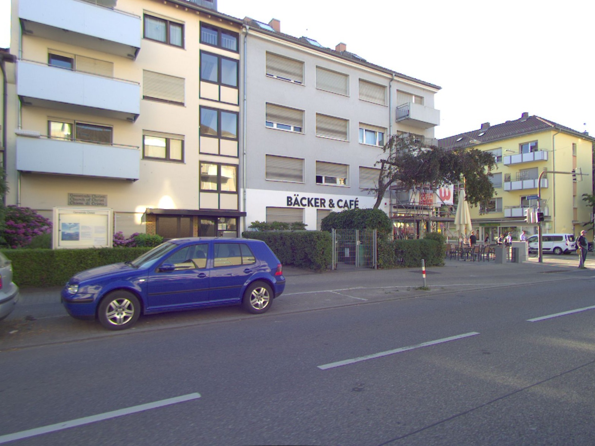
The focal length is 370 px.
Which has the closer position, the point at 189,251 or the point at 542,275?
the point at 189,251

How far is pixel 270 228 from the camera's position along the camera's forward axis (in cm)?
1724

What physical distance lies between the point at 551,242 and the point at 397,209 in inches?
672

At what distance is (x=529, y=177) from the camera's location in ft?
128

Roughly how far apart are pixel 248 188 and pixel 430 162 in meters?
9.20

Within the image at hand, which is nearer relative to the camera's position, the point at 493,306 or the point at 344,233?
the point at 493,306

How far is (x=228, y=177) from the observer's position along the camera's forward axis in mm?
20541

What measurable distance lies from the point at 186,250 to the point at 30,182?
10984 mm

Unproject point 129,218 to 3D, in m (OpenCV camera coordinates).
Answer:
(-7.76, -0.18, 16.67)

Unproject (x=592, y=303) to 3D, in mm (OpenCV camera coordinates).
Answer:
(6297, 1658, 8026)

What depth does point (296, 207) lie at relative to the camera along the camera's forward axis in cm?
2175

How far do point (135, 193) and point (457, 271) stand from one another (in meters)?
14.2

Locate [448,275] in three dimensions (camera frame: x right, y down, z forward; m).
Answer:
(5.24, 1.78, 12.92)

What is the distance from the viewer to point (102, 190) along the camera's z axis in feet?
52.5

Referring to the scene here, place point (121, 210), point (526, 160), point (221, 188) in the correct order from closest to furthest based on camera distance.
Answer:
1. point (121, 210)
2. point (221, 188)
3. point (526, 160)

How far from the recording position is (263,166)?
67.1 ft

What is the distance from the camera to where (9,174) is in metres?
14.2

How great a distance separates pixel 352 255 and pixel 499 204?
35.1m

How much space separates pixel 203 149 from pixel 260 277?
12.9m

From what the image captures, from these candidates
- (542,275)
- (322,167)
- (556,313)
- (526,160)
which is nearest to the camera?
(556,313)

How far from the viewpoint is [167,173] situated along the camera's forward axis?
17.5m

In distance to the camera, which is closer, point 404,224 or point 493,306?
point 493,306

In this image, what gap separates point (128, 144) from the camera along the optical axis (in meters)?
16.6
